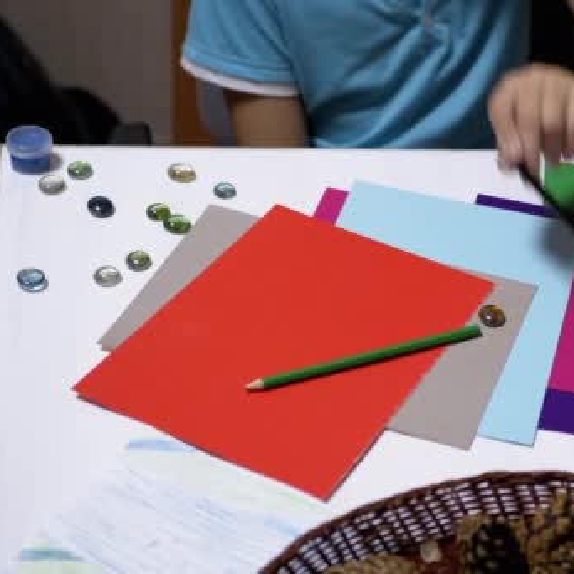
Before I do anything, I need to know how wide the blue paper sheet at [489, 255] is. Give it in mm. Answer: 213 mm
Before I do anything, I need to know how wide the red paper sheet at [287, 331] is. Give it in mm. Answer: 197 mm
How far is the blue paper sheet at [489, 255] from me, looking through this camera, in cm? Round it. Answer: 126 cm
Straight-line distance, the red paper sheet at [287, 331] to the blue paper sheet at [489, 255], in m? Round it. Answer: 0.18 m
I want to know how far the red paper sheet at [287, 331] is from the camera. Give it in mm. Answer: 1169 mm
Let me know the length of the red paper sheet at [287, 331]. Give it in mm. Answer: 305 mm
